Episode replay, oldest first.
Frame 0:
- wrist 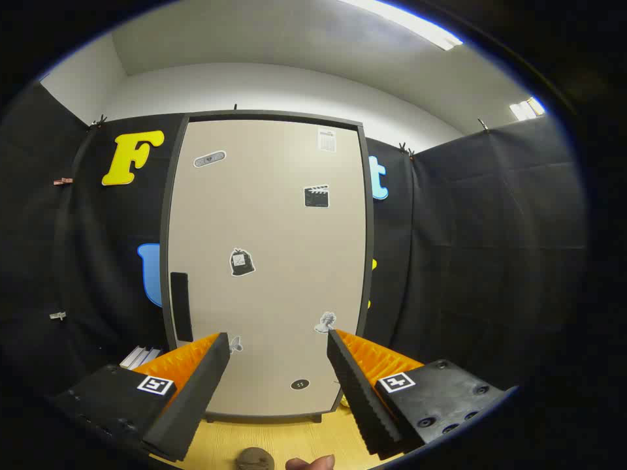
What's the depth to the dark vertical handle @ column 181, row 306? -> 29.4 cm.
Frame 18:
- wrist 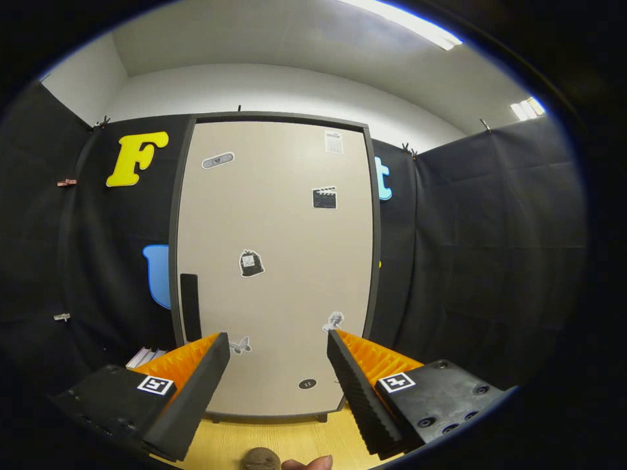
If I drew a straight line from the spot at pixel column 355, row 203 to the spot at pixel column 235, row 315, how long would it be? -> 31.5 cm.
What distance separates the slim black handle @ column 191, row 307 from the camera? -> 30.3 cm.
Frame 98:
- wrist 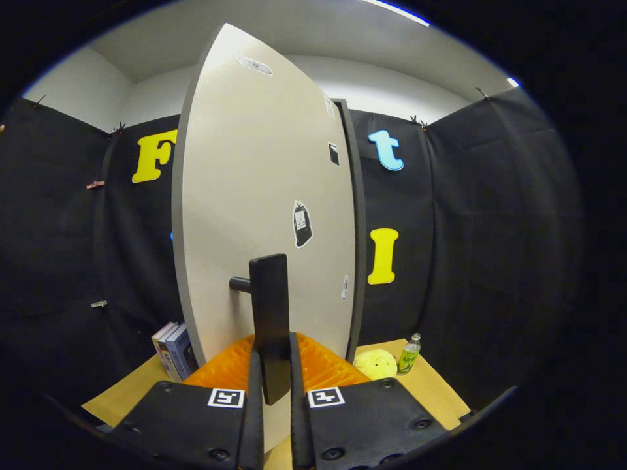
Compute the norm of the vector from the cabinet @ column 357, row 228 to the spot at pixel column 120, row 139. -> 134.2 cm.
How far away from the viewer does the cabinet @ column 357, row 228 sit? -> 37.9 cm.
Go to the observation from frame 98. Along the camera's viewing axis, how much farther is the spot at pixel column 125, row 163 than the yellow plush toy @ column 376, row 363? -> 21.9 cm.
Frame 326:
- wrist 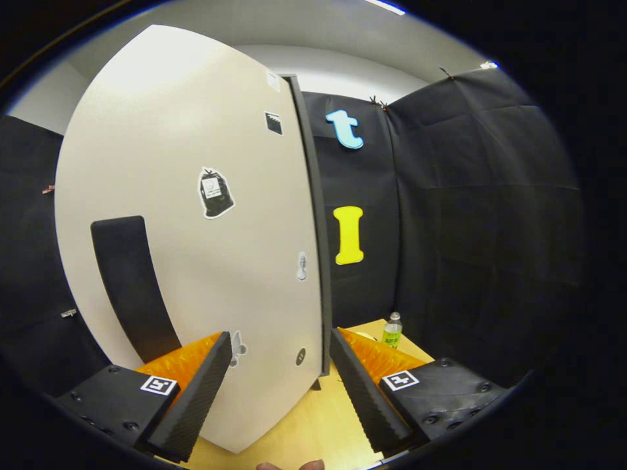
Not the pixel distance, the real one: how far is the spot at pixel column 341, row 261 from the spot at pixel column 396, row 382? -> 90.1 cm.
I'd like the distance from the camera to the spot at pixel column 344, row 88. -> 96.0 cm.
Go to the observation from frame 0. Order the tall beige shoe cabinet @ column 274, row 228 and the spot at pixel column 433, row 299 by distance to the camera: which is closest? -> The tall beige shoe cabinet @ column 274, row 228.
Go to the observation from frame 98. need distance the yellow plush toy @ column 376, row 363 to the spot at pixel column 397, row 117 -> 135.4 cm.
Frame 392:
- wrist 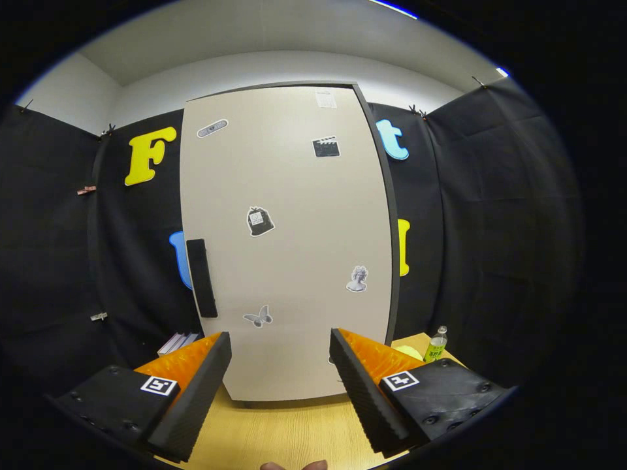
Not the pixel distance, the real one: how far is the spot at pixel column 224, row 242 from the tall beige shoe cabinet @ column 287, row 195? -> 13.6 cm.
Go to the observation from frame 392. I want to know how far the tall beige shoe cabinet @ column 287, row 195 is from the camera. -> 34.7 cm.
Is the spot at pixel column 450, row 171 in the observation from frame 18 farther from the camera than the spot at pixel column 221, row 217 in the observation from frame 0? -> Yes.
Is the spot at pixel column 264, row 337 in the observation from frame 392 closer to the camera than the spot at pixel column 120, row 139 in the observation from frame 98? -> Yes.
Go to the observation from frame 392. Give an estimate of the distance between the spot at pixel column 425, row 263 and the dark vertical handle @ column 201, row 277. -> 96.3 cm.
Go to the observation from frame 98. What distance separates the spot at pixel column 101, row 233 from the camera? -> 66.3 cm.
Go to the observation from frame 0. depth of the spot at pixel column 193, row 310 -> 30.0 cm.
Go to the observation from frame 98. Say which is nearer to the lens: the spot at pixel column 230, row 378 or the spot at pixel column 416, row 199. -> The spot at pixel column 230, row 378.
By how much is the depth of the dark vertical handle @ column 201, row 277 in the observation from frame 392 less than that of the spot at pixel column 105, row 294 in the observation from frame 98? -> 32.0 cm.
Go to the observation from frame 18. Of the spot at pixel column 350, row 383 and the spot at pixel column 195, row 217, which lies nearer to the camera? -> The spot at pixel column 350, row 383.
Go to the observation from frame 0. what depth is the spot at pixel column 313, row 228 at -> 36.4 cm.
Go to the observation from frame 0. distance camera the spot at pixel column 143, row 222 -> 65.2 cm.
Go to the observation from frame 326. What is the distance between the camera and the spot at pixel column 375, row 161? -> 99.1 cm.
